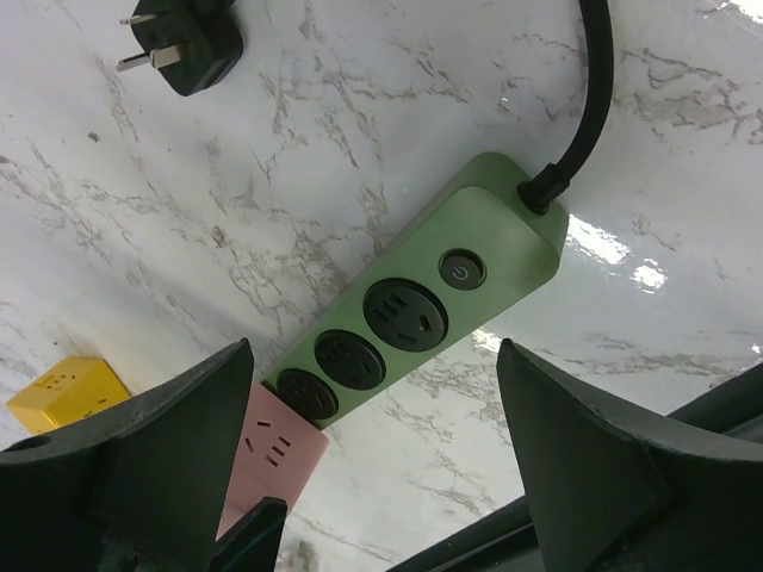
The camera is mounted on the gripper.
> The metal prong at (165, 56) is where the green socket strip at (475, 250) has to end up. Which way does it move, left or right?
left
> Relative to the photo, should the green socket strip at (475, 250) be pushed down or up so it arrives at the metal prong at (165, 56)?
up
